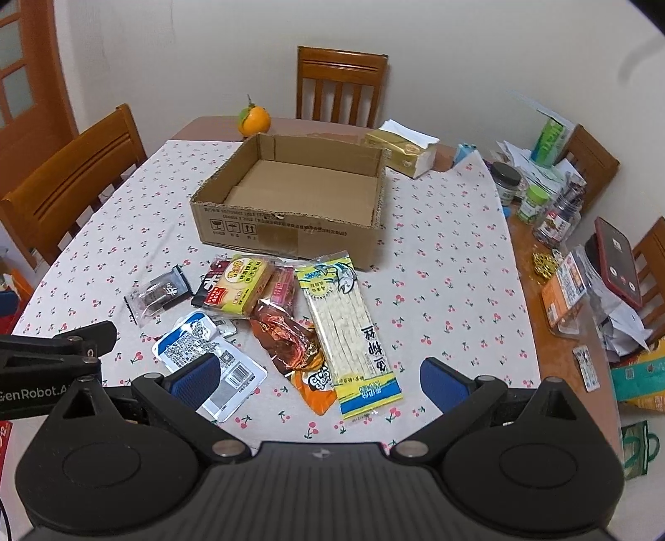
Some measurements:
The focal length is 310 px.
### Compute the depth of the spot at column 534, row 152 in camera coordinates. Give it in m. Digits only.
1.049

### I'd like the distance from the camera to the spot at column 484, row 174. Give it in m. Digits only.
0.556

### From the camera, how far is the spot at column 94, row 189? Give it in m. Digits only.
0.526

